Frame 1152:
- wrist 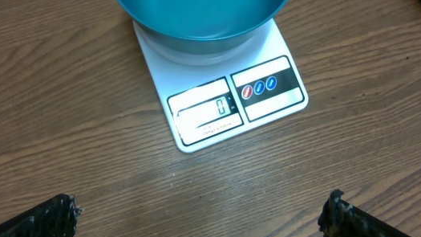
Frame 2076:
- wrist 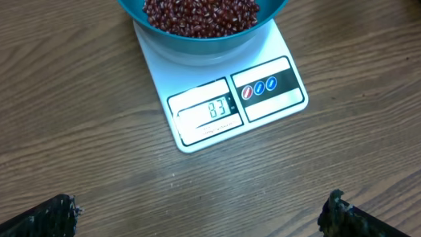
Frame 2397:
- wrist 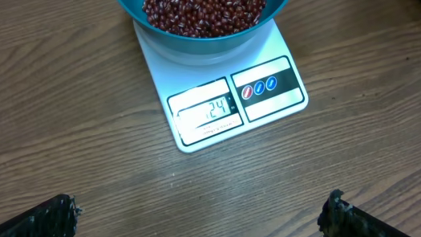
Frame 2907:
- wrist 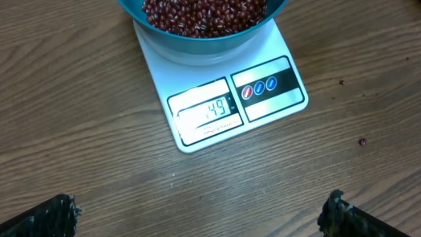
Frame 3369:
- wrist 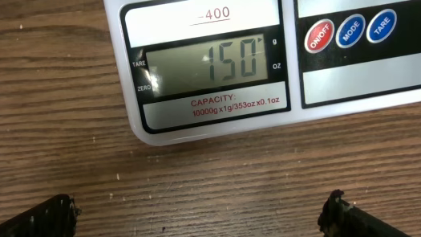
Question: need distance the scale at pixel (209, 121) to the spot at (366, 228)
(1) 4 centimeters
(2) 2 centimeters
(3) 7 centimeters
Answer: 3

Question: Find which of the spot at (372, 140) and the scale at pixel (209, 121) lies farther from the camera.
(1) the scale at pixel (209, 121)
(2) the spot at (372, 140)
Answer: 2

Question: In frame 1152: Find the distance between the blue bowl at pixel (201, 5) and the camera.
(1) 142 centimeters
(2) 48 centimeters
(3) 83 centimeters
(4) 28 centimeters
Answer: 4

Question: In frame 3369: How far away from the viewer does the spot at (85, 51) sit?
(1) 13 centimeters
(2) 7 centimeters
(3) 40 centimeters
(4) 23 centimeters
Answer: 1

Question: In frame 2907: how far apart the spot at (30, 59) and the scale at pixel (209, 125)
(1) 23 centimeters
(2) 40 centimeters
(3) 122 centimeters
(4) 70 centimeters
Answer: 1

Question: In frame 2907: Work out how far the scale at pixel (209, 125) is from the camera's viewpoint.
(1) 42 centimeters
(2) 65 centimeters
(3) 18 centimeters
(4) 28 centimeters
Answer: 4

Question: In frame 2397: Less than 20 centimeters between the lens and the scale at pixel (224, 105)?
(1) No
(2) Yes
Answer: 1

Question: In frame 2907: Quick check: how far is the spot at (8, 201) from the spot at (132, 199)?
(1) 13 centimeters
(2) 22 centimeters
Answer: 1

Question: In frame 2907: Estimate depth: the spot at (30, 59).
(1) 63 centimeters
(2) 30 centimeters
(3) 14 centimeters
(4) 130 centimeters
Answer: 2

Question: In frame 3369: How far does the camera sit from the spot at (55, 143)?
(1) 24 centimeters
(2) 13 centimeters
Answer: 2

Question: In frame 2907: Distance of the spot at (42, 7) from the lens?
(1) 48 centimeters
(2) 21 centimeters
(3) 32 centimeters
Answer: 3

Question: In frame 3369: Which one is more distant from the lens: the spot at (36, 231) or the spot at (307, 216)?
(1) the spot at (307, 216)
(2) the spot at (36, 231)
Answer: 1

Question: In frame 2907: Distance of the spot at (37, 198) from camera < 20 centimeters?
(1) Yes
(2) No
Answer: 2

